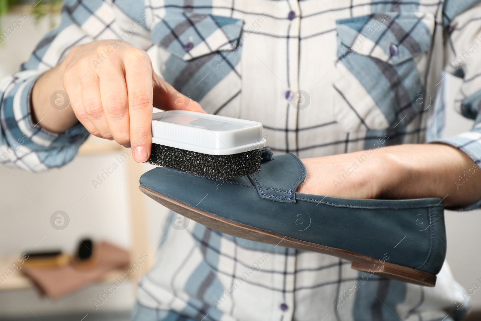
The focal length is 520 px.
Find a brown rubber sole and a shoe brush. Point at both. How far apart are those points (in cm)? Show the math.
Brown rubber sole: pixel (293, 243), depth ≈ 44.5 cm
Shoe brush: pixel (206, 144), depth ≈ 39.2 cm
Gap across the image ≈ 11.0 cm
Depth gap = 44.5 − 39.2 = 5.3 cm
Distance = √(gap across the image² + depth gap²) = √(11.0² + 5.3²) = 12.2 cm
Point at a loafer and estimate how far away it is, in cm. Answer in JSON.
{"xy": [310, 219], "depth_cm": 44.6}
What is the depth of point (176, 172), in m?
0.436
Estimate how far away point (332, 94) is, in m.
0.535
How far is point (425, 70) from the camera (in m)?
0.551
